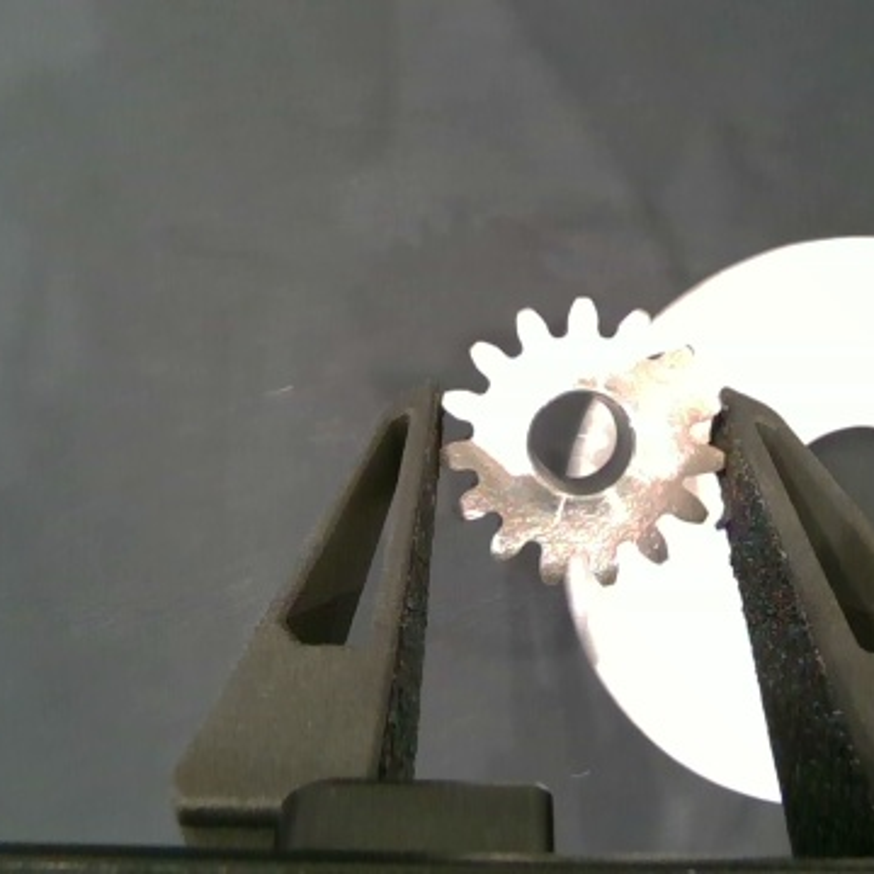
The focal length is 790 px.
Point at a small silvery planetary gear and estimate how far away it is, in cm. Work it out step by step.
Location: (571, 513)
Edge pixels: (583, 299), (583, 564)
Apparent span = 564 − 299 = 265 px
Actual span ≈ 3.9 cm
Depth = focal length × actual span ÷ apparent span = 790 × 3.9 ÷ 265 = 11.6 cm
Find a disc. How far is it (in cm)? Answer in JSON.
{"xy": [846, 328], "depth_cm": 18.4}
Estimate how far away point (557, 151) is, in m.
0.185
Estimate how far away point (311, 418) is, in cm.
18.7
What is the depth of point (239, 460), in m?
0.187
